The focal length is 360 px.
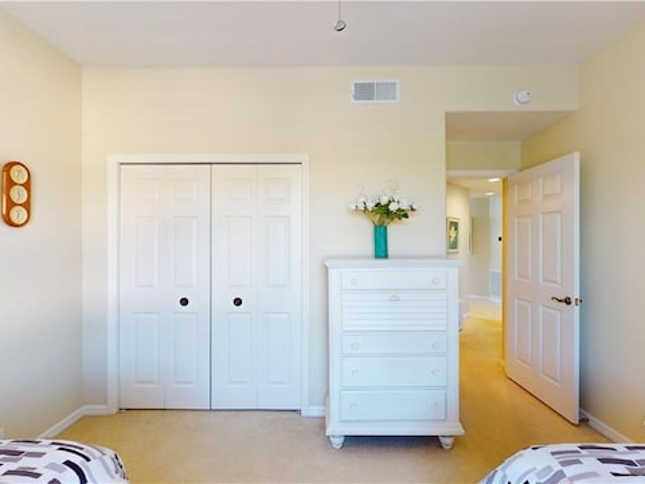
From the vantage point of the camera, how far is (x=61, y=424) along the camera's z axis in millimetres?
2607

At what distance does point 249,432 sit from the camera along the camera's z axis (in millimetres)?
2572

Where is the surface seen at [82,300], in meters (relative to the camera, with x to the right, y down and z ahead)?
(-1.89, 0.46, 2.83)

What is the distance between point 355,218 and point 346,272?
63cm

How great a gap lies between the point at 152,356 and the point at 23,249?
119 cm

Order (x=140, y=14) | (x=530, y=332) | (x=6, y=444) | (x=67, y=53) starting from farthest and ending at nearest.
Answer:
1. (x=530, y=332)
2. (x=67, y=53)
3. (x=140, y=14)
4. (x=6, y=444)

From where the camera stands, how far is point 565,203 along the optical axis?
2716 mm

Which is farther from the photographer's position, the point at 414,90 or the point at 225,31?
the point at 414,90

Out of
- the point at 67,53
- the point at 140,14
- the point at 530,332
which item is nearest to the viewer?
the point at 140,14

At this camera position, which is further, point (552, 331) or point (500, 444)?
point (552, 331)

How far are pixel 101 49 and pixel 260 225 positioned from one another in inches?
65.7

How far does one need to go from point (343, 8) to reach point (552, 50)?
1579mm

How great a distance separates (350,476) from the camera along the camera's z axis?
2.09 meters

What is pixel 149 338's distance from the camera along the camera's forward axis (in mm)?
2889

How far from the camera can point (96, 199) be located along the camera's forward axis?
9.35ft

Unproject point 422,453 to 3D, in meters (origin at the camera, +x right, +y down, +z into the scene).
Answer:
(0.63, 1.34, 2.31)

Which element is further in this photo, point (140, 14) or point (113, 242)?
point (113, 242)

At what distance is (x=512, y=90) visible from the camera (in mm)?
2846

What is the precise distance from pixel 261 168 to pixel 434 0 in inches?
62.4

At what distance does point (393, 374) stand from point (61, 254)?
2501 mm

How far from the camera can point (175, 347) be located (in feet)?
9.49

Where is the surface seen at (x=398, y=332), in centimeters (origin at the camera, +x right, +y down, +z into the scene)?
(49, 59, 235)

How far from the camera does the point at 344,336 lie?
7.74 feet
